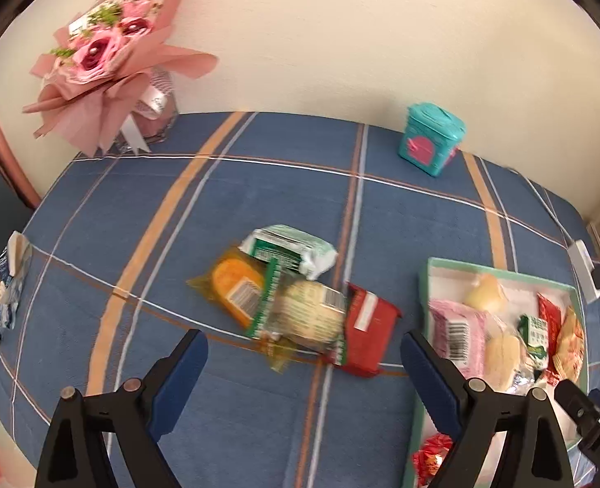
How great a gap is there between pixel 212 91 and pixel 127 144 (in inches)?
7.51

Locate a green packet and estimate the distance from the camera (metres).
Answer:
(291, 247), 0.204 metres

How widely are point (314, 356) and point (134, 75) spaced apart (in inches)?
14.77

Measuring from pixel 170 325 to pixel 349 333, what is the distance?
0.167 meters

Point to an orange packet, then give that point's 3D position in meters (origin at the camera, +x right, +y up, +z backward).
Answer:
[233, 285], at (-0.054, -0.033, -0.200)

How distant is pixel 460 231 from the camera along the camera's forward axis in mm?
274

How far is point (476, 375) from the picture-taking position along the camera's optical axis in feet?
0.486

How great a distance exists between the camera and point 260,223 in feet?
0.907

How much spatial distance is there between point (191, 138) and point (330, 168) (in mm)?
249

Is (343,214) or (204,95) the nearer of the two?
(343,214)

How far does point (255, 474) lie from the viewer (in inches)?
5.53

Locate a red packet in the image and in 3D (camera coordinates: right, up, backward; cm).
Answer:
[369, 330], at (5.7, -6.9, -19.1)

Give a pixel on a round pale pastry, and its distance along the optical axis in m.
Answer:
[311, 313], 0.179 m

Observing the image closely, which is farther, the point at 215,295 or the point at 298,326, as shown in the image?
the point at 215,295

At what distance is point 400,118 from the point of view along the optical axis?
382 mm

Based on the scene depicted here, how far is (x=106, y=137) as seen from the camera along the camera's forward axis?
0.263m

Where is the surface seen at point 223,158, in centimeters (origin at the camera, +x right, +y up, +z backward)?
(-11.1, 12.7, -34.4)

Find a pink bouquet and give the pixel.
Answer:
(106, 66)

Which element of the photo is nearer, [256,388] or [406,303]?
[256,388]

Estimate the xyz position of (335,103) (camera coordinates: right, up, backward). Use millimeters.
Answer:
(61, 247, -391)

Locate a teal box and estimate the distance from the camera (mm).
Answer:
(431, 138), 291 mm

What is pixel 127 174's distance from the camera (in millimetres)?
341

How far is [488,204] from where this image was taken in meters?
0.303
